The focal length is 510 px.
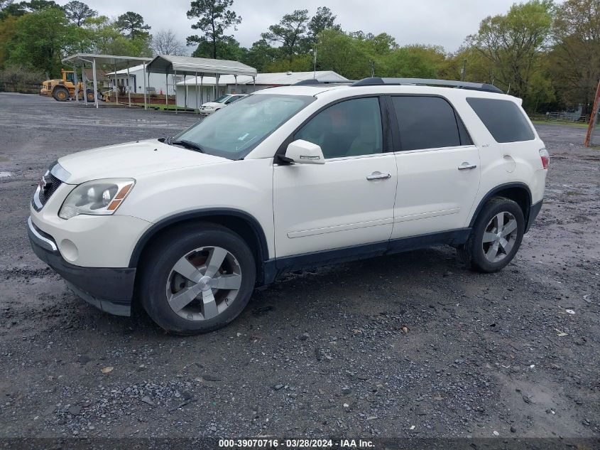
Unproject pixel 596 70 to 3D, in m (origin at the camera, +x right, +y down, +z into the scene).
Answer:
(33.97, -17.76, 58.47)

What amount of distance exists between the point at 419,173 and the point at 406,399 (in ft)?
6.80

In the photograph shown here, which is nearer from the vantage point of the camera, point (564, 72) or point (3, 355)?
point (3, 355)

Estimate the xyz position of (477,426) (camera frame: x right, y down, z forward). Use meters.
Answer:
(1.02, 1.15, 2.92)

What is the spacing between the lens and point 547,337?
4016 mm

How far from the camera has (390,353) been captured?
3652mm

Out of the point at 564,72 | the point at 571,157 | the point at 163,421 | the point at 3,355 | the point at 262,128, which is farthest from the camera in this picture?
the point at 564,72

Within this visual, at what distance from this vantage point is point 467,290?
490cm

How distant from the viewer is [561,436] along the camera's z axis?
9.41 feet

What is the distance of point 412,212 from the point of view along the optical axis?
454 cm

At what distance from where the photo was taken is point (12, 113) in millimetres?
26969

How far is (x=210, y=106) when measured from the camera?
111 ft

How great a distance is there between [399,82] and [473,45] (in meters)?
73.4

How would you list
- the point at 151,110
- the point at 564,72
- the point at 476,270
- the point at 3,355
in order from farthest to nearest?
the point at 564,72 → the point at 151,110 → the point at 476,270 → the point at 3,355

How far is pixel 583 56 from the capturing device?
199ft

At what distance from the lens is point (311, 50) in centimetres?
7744

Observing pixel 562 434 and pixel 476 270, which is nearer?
pixel 562 434

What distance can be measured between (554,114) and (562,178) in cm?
6149

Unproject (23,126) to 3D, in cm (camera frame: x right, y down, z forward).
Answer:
(-1064, -380, 1964)

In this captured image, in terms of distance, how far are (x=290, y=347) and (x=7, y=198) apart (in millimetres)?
5942

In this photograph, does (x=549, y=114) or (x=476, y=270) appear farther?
(x=549, y=114)

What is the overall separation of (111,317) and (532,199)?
432 centimetres

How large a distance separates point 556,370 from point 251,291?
2239 mm
